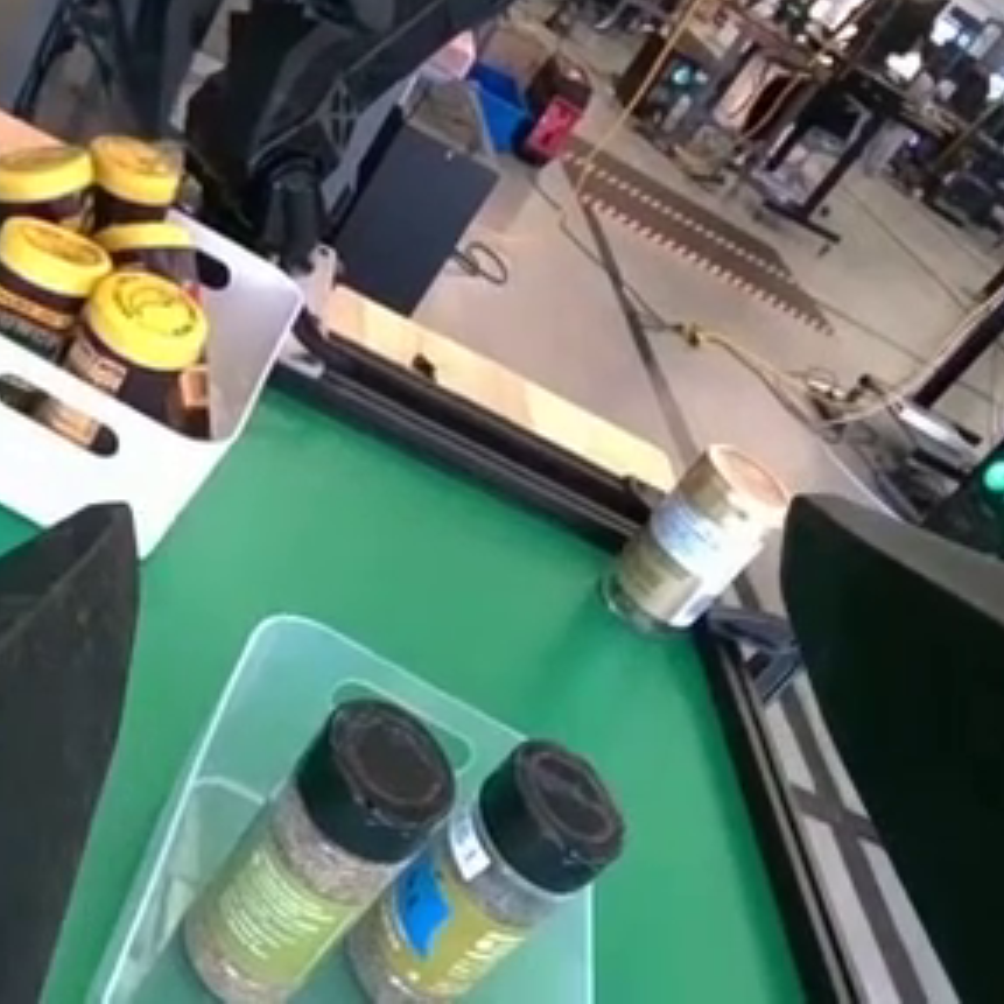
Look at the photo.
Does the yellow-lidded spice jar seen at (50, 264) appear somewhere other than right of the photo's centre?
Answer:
yes
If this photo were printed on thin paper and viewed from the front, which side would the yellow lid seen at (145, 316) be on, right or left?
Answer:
left
